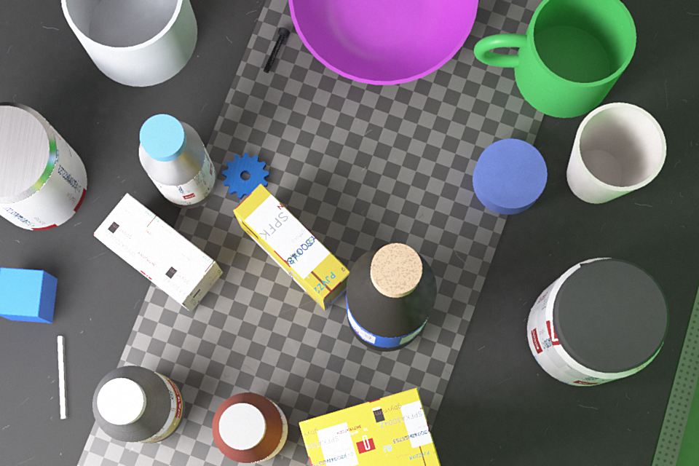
is pixel (601, 163) further away than 150cm from cam
Return a boolean.
false
Does the cylinder at (509, 176) lie beyond 200cm of the camera? Return a boolean.
false
For this image, determine the depth of the bottle at (177, 162).
about 84.9cm
The gear at (239, 170) is how far from the camera?
about 96.0cm
Determine the distance from pixel (183, 57) to the gear at (239, 170).
about 10.1cm
Give me the range from the camera to the block at (27, 295).
about 90.7cm
Distance of pixel (240, 238) from the lens?
about 95.8cm
Need depth of pixel (336, 323) from the camera.
about 94.6cm
